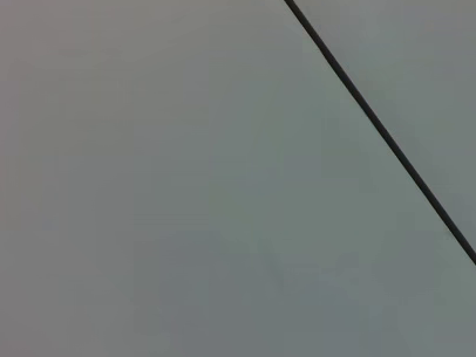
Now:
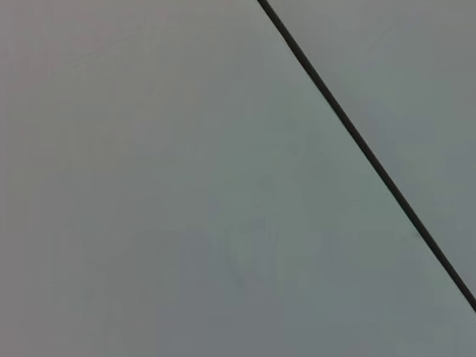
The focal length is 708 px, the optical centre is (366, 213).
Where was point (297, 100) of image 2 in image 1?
[331, 106]
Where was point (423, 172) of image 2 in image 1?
[453, 173]
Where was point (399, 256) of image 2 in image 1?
[431, 254]
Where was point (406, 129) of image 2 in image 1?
[436, 132]
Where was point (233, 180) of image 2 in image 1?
[273, 184]
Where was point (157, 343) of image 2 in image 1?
[203, 338]
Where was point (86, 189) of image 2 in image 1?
[135, 194]
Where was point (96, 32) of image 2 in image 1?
[143, 46]
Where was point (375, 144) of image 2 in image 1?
[407, 147]
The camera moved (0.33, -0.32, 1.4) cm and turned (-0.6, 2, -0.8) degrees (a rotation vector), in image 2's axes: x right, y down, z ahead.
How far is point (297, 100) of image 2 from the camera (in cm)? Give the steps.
Match in image 1: (331, 106)
Lens distortion: small
With the camera's turn undone = (331, 106) rotated by (0.6, -2, 0.8) degrees = (308, 97)
Parallax in x = 308 - 297 = 11 px
Pixels from centre = 308 - 366 = -58 px
Depth = (focal length * move right - pixels from centre * move ahead) / parallax = (708 * 0.33 - (-58) * 1.4) / 11 = (233.64 - (-81.2)) / 11 = 314.84 / 11 = 28.6 cm
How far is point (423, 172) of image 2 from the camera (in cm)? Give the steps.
Match in image 1: (453, 173)
Lens distortion: small
With the camera's turn undone = (453, 173) rotated by (0.6, -2, 0.8) degrees = (429, 167)
Parallax in x = 429 - 423 = 6 px, too small to triangulate
Depth ≈ 28.8 cm
